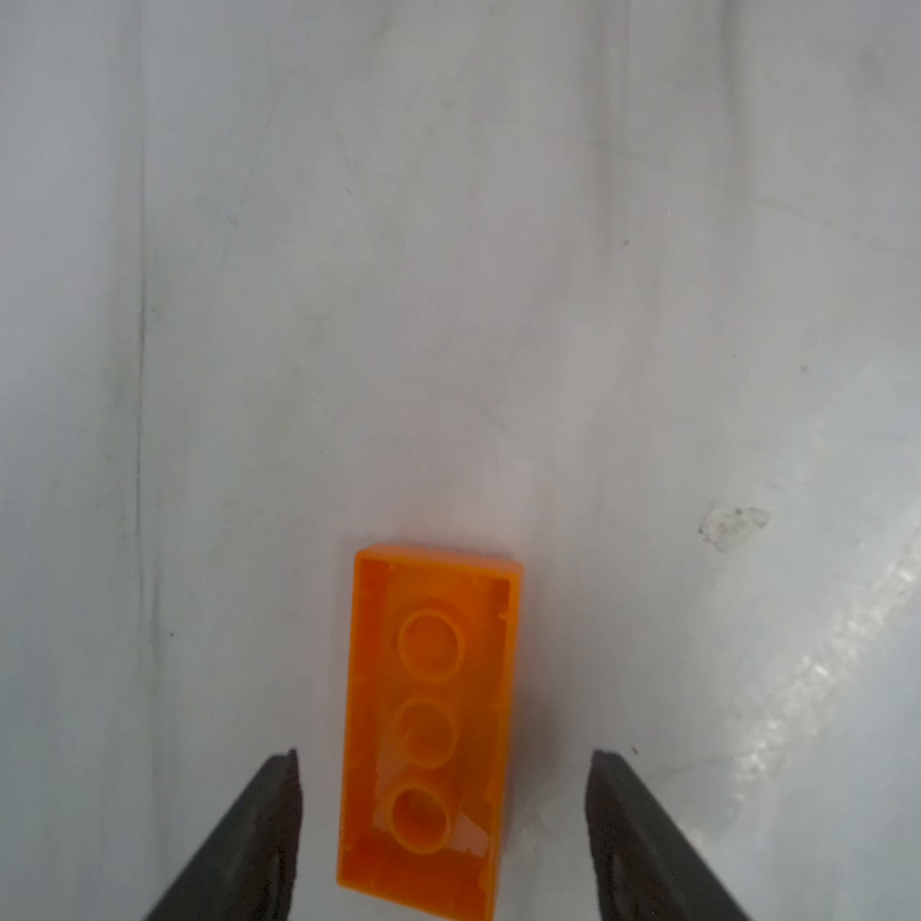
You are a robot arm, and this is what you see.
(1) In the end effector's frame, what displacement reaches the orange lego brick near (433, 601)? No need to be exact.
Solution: 0 inches to the left, 1 inch up, 1 inch forward.
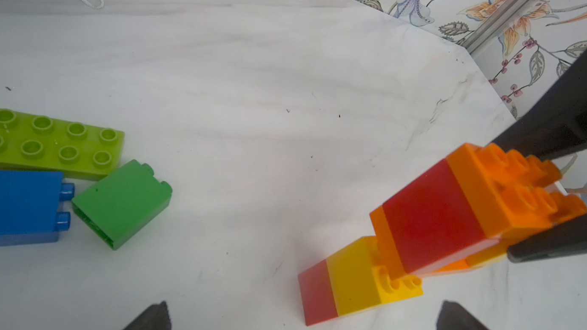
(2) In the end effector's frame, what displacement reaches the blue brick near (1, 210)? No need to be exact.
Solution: 6 inches to the left, 0 inches up, 2 inches forward.
